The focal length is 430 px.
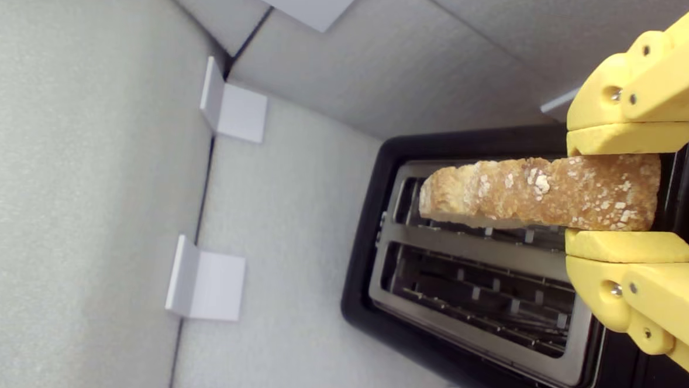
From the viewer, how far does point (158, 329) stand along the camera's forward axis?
1.311ft

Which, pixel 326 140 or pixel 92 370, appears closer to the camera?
pixel 92 370

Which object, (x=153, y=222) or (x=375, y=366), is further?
(x=375, y=366)

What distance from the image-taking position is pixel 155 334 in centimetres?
39.7

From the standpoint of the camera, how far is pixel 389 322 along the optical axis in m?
0.430

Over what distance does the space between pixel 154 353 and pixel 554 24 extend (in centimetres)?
50.5

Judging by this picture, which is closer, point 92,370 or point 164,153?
point 92,370

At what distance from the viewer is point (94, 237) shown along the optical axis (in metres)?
0.330

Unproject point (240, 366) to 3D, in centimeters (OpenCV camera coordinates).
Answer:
(-11.5, 19.0, 47.3)

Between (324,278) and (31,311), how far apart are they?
0.329 meters

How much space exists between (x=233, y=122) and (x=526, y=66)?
1.158 ft

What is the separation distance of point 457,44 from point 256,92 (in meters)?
0.259

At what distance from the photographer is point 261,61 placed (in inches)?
20.51

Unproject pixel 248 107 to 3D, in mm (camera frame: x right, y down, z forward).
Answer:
(-122, -110, 547)

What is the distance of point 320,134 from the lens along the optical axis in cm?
60.2

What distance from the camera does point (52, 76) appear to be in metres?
0.307

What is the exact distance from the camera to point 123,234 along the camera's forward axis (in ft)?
1.181
